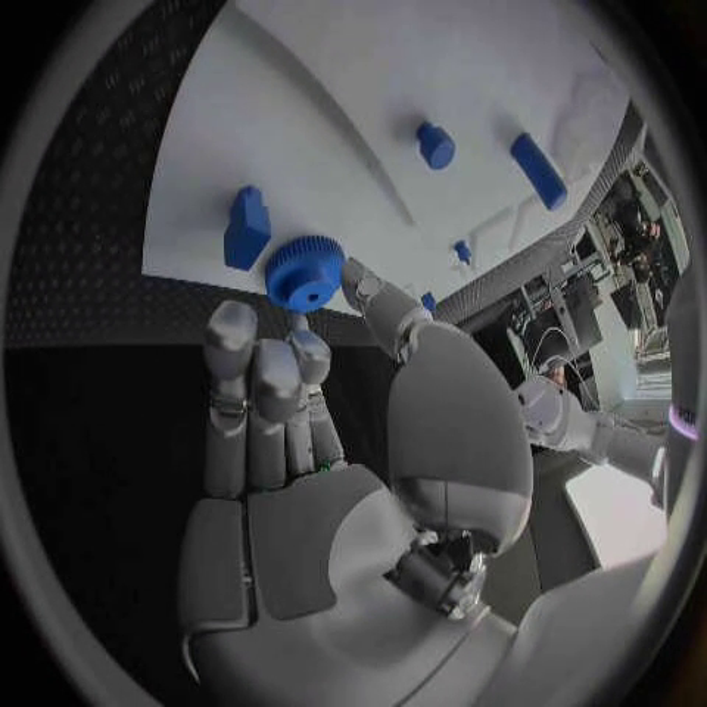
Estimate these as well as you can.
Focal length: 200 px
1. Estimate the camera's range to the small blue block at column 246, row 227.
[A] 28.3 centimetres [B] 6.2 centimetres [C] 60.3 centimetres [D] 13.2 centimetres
B
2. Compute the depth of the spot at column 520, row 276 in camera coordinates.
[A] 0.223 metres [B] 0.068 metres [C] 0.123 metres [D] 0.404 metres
D
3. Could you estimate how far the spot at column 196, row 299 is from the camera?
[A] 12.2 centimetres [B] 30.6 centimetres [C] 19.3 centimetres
A
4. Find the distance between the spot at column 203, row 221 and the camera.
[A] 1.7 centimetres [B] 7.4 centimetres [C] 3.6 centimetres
B
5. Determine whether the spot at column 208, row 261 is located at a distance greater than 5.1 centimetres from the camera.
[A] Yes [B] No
A
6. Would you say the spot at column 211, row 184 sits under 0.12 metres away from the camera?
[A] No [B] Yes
B
